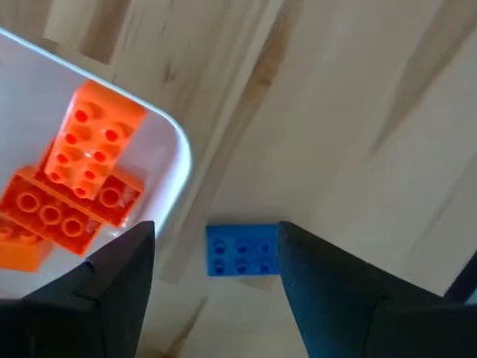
Please give the three-axis offset from the jaws to the blue block. Give it in centimetres. A rough figure will do. Number only. Use signs: + is left and up and forward. Answer: [-2, -6, 10]
